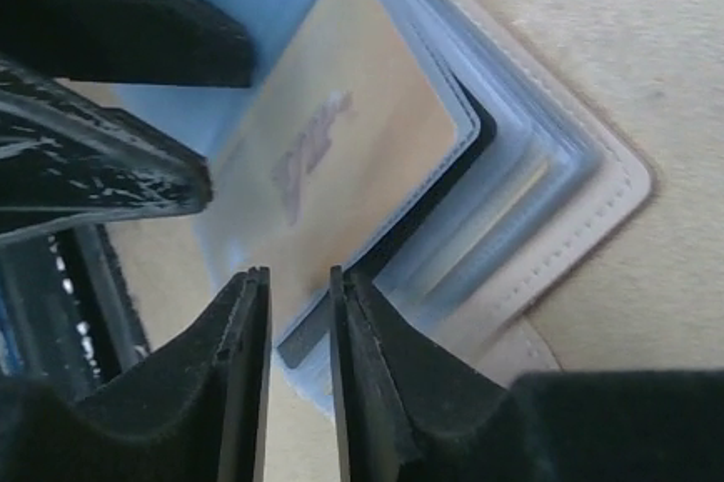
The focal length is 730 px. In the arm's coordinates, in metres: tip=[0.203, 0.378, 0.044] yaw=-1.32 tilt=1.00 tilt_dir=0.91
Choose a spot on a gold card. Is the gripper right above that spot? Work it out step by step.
Gold card: pixel (342, 144)
Where the gripper would land: (398, 287)
Gap right in the image ≈ -0.009 m
Gap up in the image ≈ 0.033 m
Image right, in the arm's axes = (cos(yaw), sin(yaw)) = (cos(-1.32), sin(-1.32)) = (0.248, -0.969)
Image up, in the arm's axes = (-sin(yaw), cos(yaw)) = (0.969, 0.248)
Move = gap right × image right + gap up × image up = -0.009 × (0.248, -0.969) + 0.033 × (0.969, 0.248) = (0.030, 0.017) m
Goal = tip + move = (0.203, 0.378) + (0.030, 0.017) = (0.233, 0.395) m
Distance to move = √(0.030² + 0.017²) = 0.034 m
Lined up (within 0.02 m)? 0.034 ≥ 0.02, so no
